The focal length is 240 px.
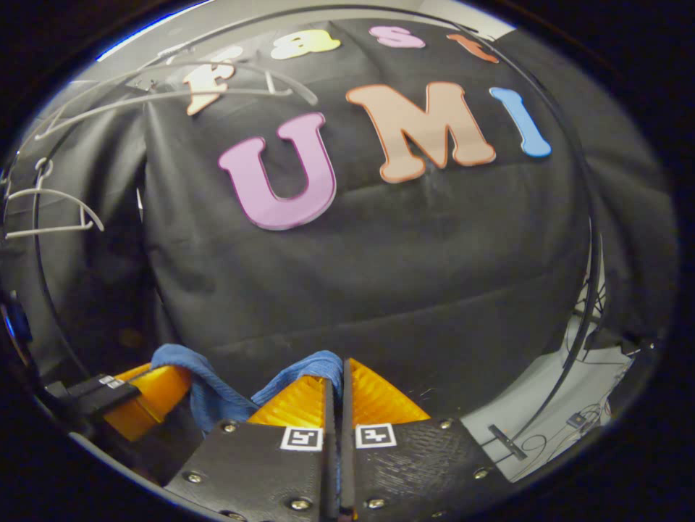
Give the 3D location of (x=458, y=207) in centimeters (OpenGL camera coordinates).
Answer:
(26.9, 14.6, -49.9)

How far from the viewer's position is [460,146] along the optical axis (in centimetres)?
47.2

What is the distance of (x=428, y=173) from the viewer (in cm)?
48.6

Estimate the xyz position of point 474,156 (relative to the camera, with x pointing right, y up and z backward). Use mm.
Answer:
(333, 305, -477)

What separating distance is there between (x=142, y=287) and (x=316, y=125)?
2.185 feet

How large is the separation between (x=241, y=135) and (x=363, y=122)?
12.56 inches

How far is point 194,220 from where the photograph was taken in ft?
1.673

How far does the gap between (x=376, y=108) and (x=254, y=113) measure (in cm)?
32.3

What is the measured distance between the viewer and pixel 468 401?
586mm

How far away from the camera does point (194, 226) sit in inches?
20.13

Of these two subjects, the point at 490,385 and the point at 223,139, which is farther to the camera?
the point at 490,385

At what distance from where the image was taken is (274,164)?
1.646 feet

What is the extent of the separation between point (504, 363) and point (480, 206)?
56.6 centimetres

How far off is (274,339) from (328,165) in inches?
19.96

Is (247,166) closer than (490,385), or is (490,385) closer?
(247,166)

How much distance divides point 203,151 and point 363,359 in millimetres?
777

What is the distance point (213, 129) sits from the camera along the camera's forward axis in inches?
18.89

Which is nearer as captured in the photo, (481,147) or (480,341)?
(481,147)

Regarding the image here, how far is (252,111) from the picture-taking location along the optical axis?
0.465m

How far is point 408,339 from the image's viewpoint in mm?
530

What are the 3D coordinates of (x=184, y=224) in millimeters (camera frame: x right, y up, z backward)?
(-435, 116, -504)
